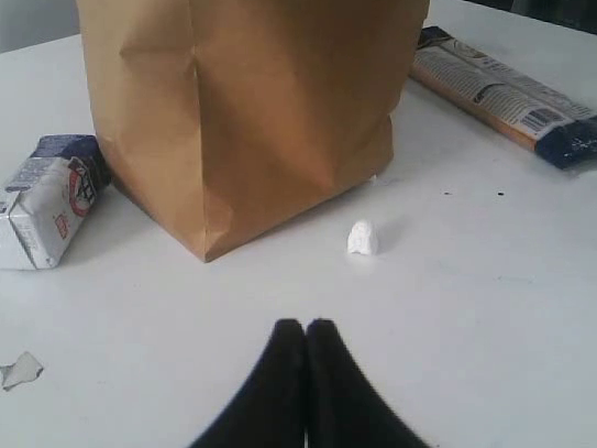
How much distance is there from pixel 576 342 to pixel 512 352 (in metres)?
0.039

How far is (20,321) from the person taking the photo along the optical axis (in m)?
0.329

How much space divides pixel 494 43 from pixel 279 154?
0.477 metres

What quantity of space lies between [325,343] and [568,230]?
352mm

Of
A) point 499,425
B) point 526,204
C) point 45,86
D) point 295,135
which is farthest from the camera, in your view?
point 45,86

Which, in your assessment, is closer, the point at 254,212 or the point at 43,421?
the point at 43,421

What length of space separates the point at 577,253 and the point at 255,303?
0.738 ft

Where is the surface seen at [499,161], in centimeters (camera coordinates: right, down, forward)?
(17.5, -5.5, 47.4)

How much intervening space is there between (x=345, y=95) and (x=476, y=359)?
0.181m

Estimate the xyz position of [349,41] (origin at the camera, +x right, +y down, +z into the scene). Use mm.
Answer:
(31, -111, 328)

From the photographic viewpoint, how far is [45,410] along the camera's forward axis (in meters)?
0.282

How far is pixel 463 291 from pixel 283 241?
127mm

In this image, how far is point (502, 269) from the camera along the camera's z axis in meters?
0.365

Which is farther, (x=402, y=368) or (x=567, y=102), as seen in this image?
(x=567, y=102)

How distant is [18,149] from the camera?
48.8 cm

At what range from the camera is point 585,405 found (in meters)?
0.285

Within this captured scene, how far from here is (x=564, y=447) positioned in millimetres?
266

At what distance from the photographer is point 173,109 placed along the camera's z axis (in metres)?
0.313

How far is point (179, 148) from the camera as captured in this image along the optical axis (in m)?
0.329

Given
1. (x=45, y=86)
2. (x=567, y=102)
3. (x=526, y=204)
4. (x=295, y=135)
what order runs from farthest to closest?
(x=45, y=86), (x=567, y=102), (x=526, y=204), (x=295, y=135)

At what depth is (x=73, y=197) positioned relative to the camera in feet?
1.232

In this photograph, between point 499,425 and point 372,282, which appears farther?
point 372,282

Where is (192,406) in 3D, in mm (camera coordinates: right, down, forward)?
(-55, 95, 284)
